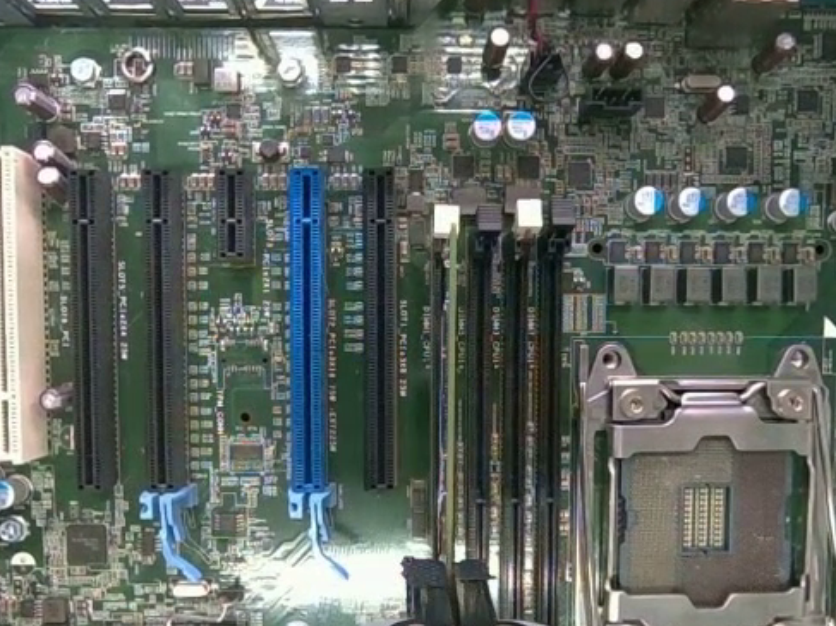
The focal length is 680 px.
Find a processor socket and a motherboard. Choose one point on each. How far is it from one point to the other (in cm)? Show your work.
Processor socket: at (704, 503), depth ≈ 19.9 cm
Motherboard: at (320, 309), depth ≈ 19.0 cm
Offset across the image ≈ 12.5 cm
Depth offset = 19.9 − 19.0 = 0.9 cm
Straight-line distance = √(offset across the image² + depth offset²) = √(12.5² + 0.9²) = 12.5 cm
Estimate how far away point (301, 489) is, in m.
0.190
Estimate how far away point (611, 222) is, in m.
0.197
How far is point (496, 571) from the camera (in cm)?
20.0
